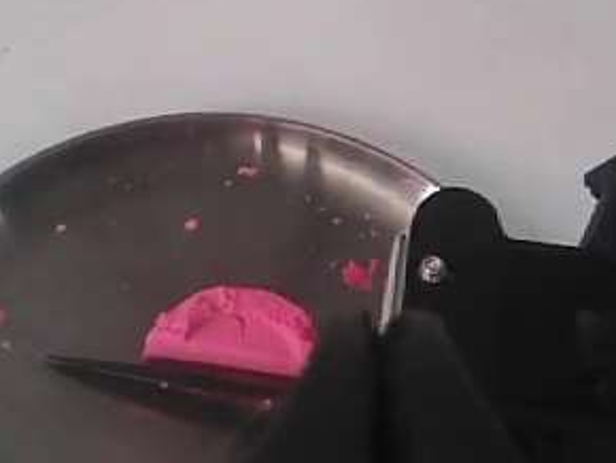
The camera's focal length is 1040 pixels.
Estimate the distance from the camera to the spot at (504, 24). Answer in centimetres. Answer in JSON. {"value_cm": 54.5}
Length of the straight line joining the spot at (117, 398) and the spot at (504, 24), in centimetres? Answer in JSON. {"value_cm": 28.7}
distance from camera to the spot at (585, 105), in centimetres? Answer in JSON. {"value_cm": 52.2}
Work out how far the spot at (20, 43) is from the spot at (585, 105). Answer in centimetres. Answer in JSON. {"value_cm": 27.5}
How distant is the spot at (478, 124) from the spot at (353, 71), in centimetres? Answer in JSON. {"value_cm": 6.6}
Along the camera's viewing axis, how much farther is the spot at (478, 124) than the spot at (117, 398), in centimetres? Answer in JSON. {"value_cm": 11.0}
